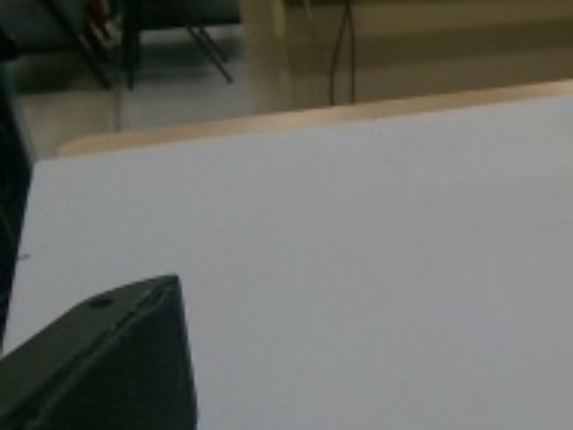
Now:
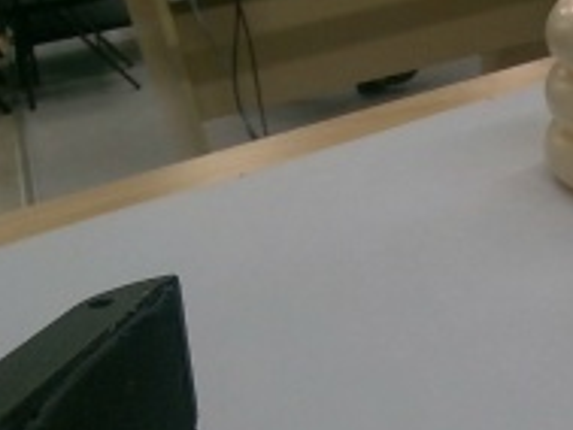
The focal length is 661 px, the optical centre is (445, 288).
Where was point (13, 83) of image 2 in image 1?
[116, 63]
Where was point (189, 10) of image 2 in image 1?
[300, 5]
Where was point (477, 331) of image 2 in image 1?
out of view
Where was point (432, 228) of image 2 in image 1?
[559, 181]
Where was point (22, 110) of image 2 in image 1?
[121, 88]
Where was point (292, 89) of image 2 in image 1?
[383, 93]
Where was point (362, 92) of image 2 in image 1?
hidden
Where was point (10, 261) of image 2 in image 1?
[155, 160]
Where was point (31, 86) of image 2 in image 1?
[132, 68]
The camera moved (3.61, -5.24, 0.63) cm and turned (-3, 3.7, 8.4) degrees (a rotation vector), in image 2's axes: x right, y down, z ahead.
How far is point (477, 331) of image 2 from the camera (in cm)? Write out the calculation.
Same point in image 1: out of view, so can't triangulate
Depth by eye ≈ 28.2 cm
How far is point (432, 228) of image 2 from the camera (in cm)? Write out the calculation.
Same point in image 1: (559, 181)
Lens distortion: small
Without the rotation = (559, 181) rotated by (3, -3.7, -8.4) degrees = (497, 134)
Parallax in y = 134 - 228 = -94 px
Pixels from centre = 134 - 288 = -154 px
Depth = (focal length · move down - pixels from centre · move ahead) / parallax = (661 · (-5.24) - (-154) · 0.63) / (-94) = (-3463.64 - (-97.02)) / (-94) = -3366.62 / (-94) = 35.8 cm
